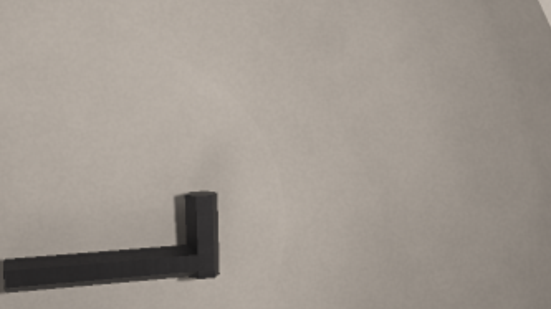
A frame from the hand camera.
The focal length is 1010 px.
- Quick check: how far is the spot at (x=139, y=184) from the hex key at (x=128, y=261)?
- 1.6 centimeters.
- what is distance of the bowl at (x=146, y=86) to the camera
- 19.6 centimeters.
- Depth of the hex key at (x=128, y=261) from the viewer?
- 19.3 centimeters.
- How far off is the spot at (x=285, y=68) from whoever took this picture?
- 20.2 centimeters.
